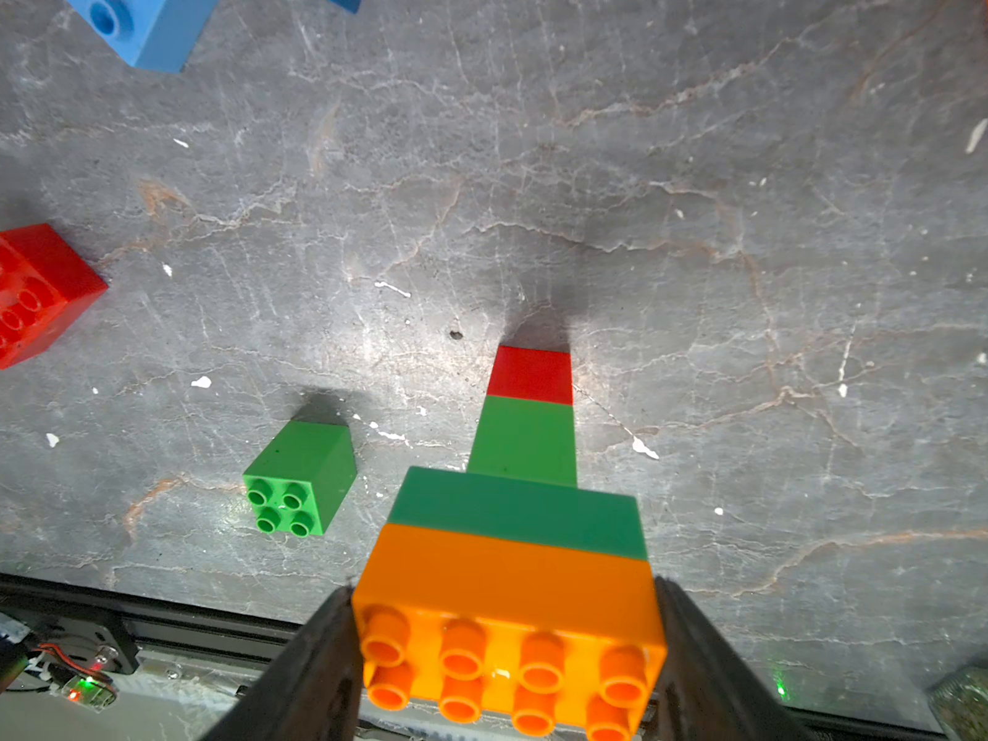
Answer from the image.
the green cube at (302, 478) horizontal side vs hand: left
